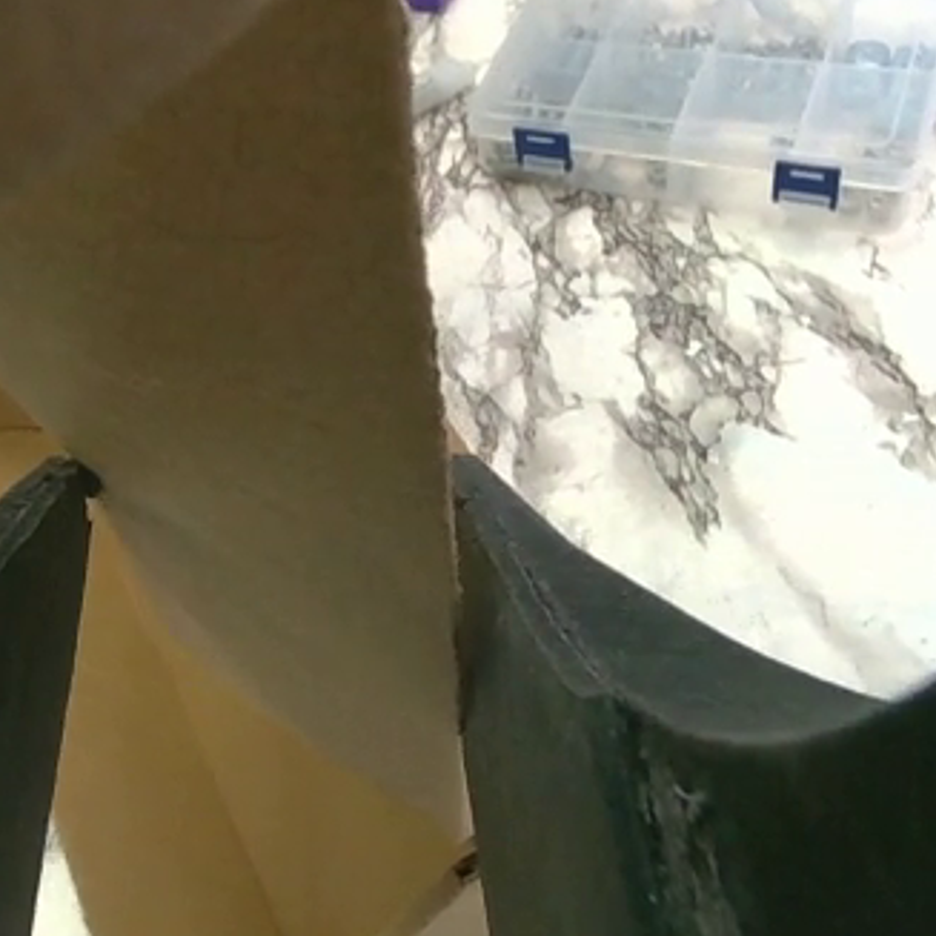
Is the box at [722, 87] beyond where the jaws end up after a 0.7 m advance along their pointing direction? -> No
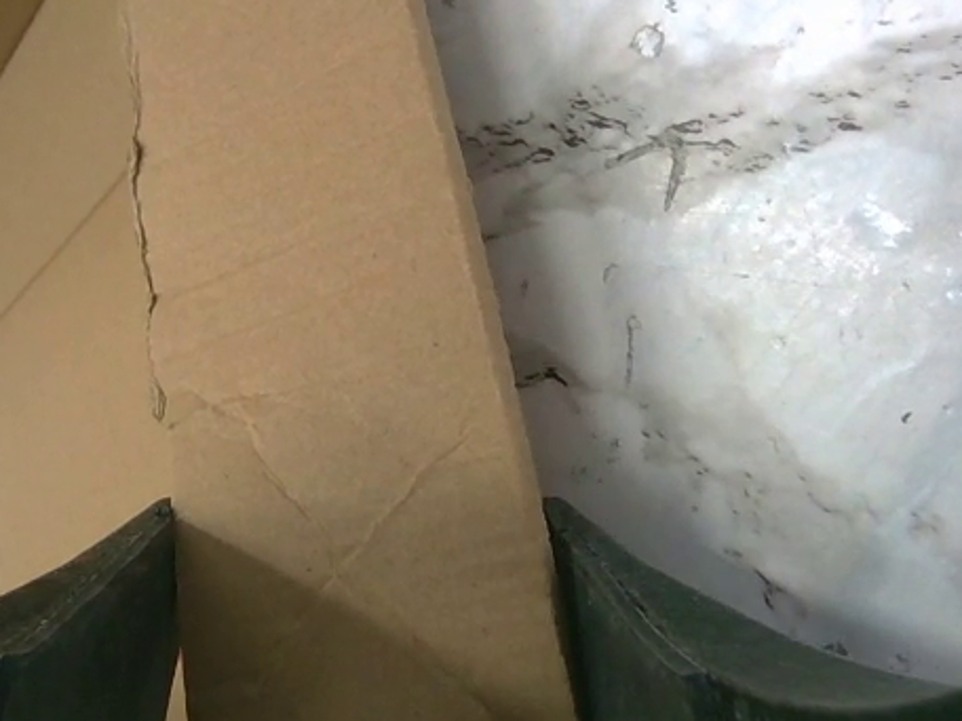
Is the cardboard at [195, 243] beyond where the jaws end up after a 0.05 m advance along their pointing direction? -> No
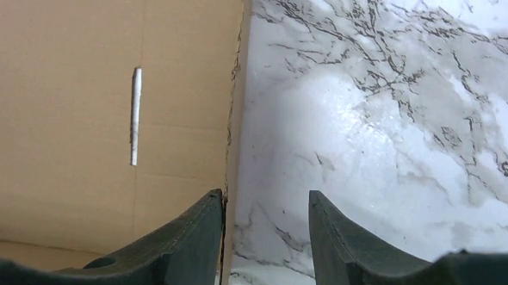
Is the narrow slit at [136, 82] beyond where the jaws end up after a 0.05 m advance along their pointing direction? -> Yes
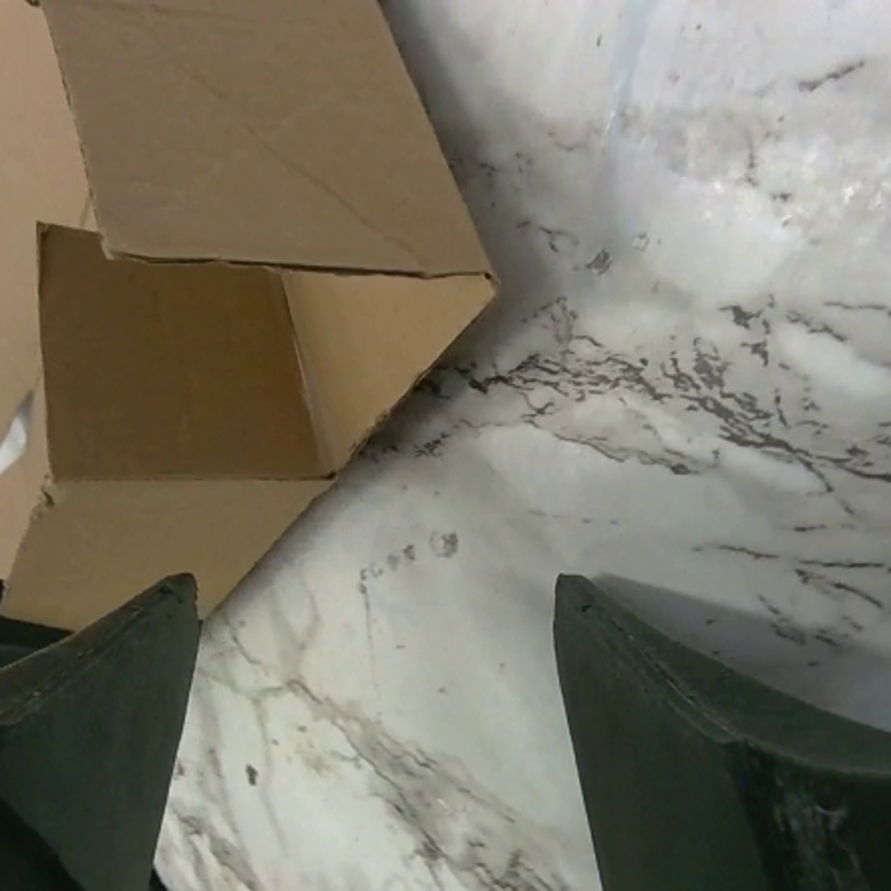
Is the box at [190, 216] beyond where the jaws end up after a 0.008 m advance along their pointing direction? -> Yes
